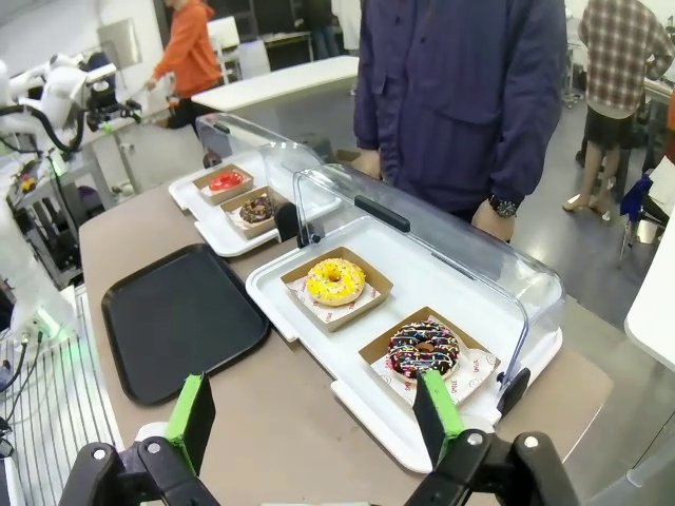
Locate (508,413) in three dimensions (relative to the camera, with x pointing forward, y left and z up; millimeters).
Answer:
(420, -215, -192)

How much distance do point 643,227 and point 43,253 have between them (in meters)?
3.55

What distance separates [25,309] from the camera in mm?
722

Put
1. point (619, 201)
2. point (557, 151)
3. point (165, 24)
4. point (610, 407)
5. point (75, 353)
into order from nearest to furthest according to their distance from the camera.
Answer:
point (75, 353)
point (610, 407)
point (619, 201)
point (557, 151)
point (165, 24)

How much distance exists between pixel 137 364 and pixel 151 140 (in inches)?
146.32

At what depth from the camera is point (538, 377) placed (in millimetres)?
452

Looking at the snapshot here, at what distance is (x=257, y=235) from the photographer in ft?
2.58

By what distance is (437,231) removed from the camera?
438mm

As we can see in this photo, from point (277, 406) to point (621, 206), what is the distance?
2.06 meters

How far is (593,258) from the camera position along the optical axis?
176.5cm

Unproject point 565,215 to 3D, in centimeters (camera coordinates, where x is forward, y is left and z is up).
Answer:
(208.9, -142.9, 28.4)

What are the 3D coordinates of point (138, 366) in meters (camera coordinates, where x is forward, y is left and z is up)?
(0.546, 0.324, -0.172)

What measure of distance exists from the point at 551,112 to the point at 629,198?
150.3cm

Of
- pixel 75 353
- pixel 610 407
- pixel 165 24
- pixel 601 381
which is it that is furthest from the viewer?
pixel 165 24

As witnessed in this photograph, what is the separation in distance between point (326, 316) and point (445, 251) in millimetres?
249

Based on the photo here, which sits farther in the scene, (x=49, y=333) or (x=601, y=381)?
(x=49, y=333)

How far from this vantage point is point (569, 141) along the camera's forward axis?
2968 millimetres

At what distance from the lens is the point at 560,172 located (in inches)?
99.57

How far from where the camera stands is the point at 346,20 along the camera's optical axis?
385.2 centimetres

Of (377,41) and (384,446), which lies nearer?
(384,446)

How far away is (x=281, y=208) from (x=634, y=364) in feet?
4.96

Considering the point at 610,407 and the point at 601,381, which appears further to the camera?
the point at 610,407

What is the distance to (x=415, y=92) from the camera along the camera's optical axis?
729 mm
